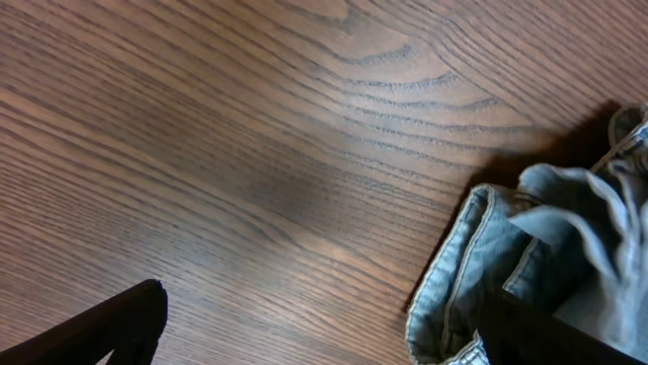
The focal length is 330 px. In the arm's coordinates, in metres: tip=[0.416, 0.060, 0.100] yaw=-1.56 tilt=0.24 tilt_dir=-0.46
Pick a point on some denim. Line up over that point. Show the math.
Denim: at (545, 241)
Where the gripper would land: (304, 196)
Gap right in the picture ≈ 0.148 m
Gap up in the picture ≈ -0.028 m
Picture right, in the arm's axes = (cos(yaw), sin(yaw)) = (cos(-1.56), sin(-1.56)) = (0.011, -1.000)
Picture up, in the arm's axes = (-sin(yaw), cos(yaw)) = (1.000, 0.011)
Move = gap right × picture right + gap up × picture up = 0.148 × (0.011, -1.000) + (-0.028) × (1.000, 0.011) = (-0.026, -0.148) m
New position = tip + move = (0.416, 0.060) + (-0.026, -0.148) = (0.390, -0.088) m
Distance to move = √((-0.026)² + (-0.148)²) = 0.150 m
Lined up to begin with (within 0.02 m)? 0.150 ≥ 0.02, so no
